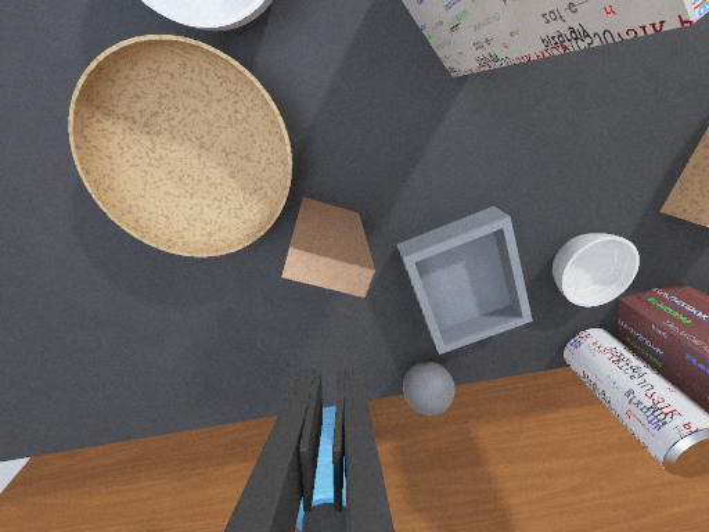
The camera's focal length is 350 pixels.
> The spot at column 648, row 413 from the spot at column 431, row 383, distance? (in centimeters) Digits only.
17.2
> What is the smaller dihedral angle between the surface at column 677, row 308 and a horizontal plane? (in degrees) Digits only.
90
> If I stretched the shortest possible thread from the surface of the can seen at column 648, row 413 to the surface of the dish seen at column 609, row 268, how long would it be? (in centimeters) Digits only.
4.6
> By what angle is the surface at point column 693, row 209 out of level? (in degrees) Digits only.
90
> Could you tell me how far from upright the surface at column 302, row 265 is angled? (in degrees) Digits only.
90
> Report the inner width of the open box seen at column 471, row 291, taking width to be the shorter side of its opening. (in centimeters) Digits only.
7.6
